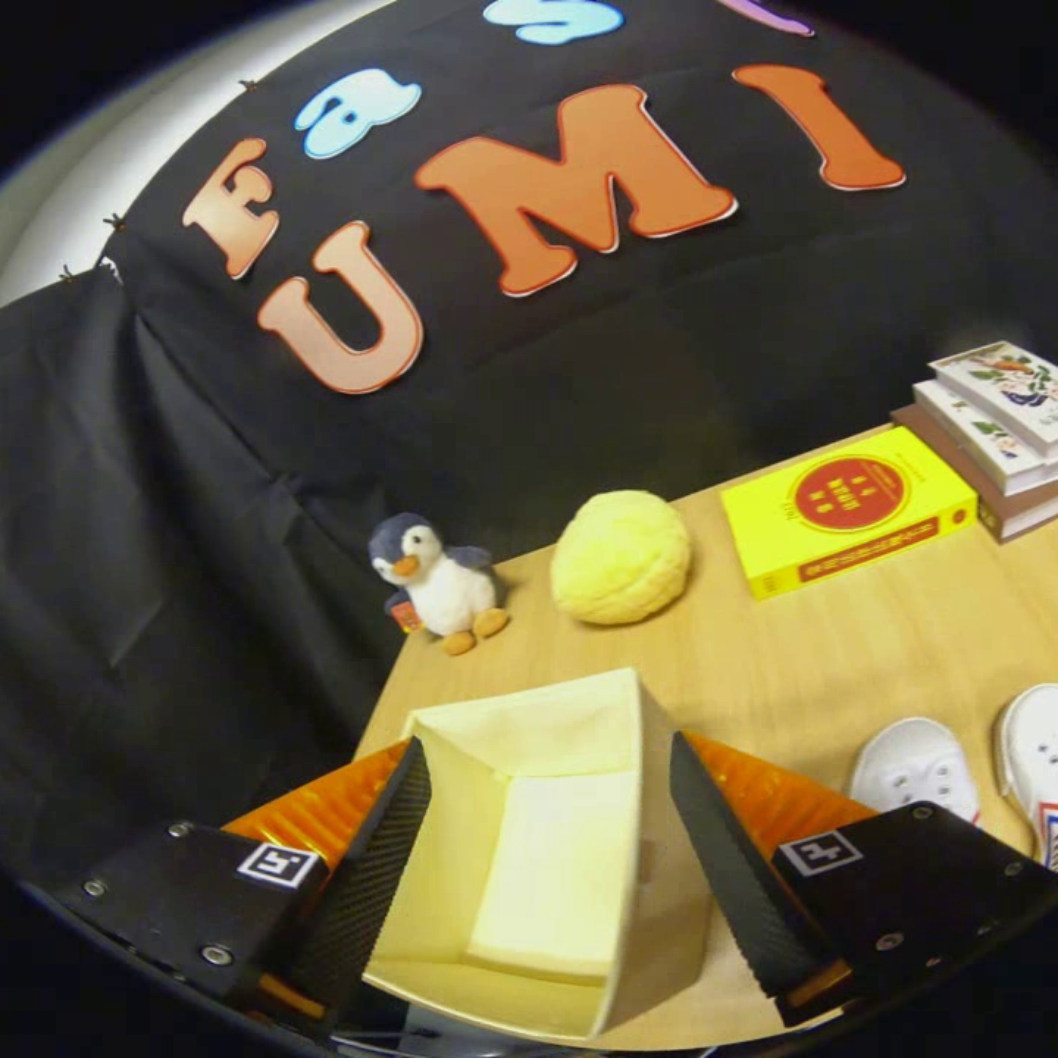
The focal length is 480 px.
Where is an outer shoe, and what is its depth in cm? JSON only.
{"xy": [914, 769], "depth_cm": 22.9}
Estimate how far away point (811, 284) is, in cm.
49.6
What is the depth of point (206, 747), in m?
0.74
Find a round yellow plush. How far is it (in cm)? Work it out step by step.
Pixel: (620, 553)
Edges: (553, 557), (689, 557)
Size in pixels = 689 - 553 = 136 px
True size ≈ 14.8 cm
Depth = focal length * true size / size in pixels = 480 * 14.8 / 136 = 52.2 cm
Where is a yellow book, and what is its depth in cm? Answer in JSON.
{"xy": [869, 497], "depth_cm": 42.9}
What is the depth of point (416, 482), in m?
0.90
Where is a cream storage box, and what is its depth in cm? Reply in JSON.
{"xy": [556, 850], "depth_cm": 33.0}
